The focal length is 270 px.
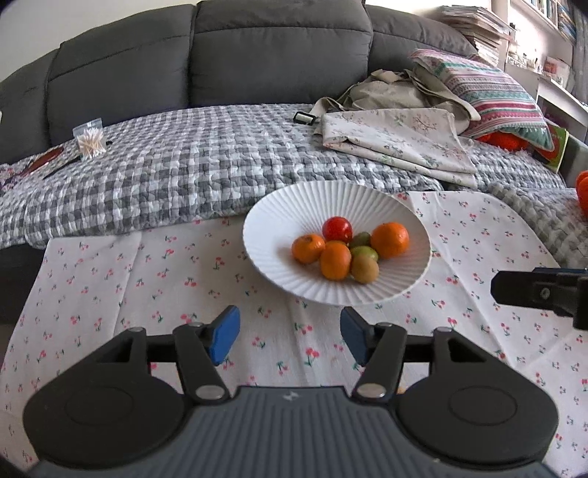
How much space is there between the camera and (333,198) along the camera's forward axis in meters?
0.369

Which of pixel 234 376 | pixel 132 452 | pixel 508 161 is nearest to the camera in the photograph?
pixel 132 452

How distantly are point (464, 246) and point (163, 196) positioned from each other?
0.433 meters

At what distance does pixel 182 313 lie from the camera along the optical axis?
0.861 ft

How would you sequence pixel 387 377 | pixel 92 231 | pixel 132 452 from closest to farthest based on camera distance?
pixel 132 452, pixel 387 377, pixel 92 231

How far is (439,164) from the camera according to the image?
0.423 metres

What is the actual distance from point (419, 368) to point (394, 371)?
18.7 cm

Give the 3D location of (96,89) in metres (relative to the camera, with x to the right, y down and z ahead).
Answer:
(-0.643, -0.521, 0.620)

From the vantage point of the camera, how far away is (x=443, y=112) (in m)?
0.485

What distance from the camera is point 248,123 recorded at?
567 millimetres

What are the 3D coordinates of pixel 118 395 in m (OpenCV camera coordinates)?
(-0.044, 0.038, 0.052)

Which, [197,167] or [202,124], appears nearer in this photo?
[197,167]

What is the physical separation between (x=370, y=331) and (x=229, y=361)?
0.168m

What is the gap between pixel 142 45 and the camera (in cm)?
60.6

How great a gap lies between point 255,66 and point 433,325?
798 millimetres

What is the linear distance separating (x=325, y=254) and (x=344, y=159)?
0.725 ft

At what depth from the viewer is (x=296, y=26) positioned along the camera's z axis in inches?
25.60

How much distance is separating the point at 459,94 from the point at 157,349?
2.490ft

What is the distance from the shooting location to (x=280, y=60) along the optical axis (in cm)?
68.0

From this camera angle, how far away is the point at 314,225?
1.147ft

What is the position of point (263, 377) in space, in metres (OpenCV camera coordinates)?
(-0.023, 0.110, 0.212)

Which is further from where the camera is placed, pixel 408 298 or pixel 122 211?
pixel 122 211

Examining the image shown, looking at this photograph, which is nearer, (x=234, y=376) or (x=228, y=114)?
(x=234, y=376)
